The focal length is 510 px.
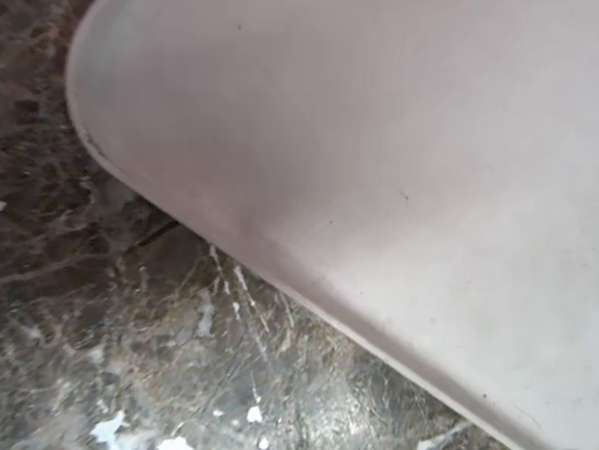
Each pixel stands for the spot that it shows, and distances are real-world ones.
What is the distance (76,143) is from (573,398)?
0.217 metres

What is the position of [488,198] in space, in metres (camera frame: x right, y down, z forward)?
(0.078, -0.011, 0.210)

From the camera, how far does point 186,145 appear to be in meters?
0.176

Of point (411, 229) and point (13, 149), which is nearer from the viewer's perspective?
point (13, 149)

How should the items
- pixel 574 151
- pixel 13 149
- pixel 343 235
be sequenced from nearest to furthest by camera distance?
pixel 13 149, pixel 343 235, pixel 574 151

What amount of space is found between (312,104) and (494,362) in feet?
0.399

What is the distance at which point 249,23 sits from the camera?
180mm

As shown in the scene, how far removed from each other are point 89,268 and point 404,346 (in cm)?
11.7

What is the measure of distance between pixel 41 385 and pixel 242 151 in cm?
9.7

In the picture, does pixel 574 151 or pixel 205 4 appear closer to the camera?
pixel 205 4

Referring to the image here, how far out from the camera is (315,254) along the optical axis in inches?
7.41

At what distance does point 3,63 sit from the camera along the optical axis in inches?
6.39

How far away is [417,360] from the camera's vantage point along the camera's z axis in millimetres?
199

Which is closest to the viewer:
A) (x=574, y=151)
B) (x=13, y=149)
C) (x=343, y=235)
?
(x=13, y=149)

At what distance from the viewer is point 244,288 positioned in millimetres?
183

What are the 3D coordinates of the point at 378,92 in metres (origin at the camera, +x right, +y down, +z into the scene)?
(0.031, -0.049, 0.196)

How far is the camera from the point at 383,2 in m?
0.196

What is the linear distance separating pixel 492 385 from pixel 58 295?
16.7 cm

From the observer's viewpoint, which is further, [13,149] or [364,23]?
[364,23]

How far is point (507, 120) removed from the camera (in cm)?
21.1

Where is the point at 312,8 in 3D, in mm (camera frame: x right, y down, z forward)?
(5, -77, 189)

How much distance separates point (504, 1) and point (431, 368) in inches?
5.65

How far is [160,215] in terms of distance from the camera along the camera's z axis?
0.573ft
